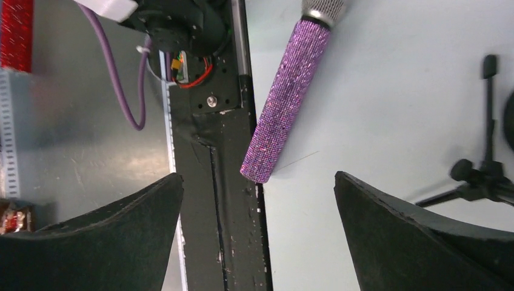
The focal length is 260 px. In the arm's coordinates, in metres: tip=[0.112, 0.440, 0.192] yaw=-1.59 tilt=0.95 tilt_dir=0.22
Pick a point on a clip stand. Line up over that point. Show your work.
Clip stand: at (488, 185)
Spot straight below the gripper: (303, 164)
Offset right in the image ≈ 0.166 m
Offset up in the image ≈ -0.015 m
Image right, in the arm's axes = (cos(yaw), sin(yaw)) = (cos(-1.59), sin(-1.59)) = (-0.019, -1.000)
Image up, in the arm's axes = (-sin(yaw), cos(yaw)) = (1.000, -0.019)
Move = offset right × image right + offset up × image up = 0.166 × (-0.019, -1.000) + (-0.015) × (1.000, -0.019) = (-0.018, -0.166) m
Goal = tip + move = (0.112, 0.440) + (-0.018, -0.166) = (0.094, 0.274) m
Distance to move = √((-0.018)² + (-0.166)²) = 0.167 m
Lined up before the move (within 0.02 m)? 0.167 ≥ 0.02, so no
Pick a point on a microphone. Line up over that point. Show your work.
Microphone: at (299, 77)
Spot straight below the gripper: (303, 164)
Offset right in the image ≈ 0.001 m
Offset up in the image ≈ 0.095 m
Image right, in the arm's axes = (cos(yaw), sin(yaw)) = (cos(-1.59), sin(-1.59)) = (-0.019, -1.000)
Image up, in the arm's axes = (-sin(yaw), cos(yaw)) = (1.000, -0.019)
Move = offset right × image right + offset up × image up = 0.001 × (-0.019, -1.000) + 0.095 × (1.000, -0.019) = (0.095, -0.003) m
Goal = tip + move = (0.112, 0.440) + (0.095, -0.003) = (0.207, 0.437) m
Distance to move = √(0.095² + (-0.003)²) = 0.095 m
Lined up before the move (within 0.02 m)? 0.095 ≥ 0.02, so no
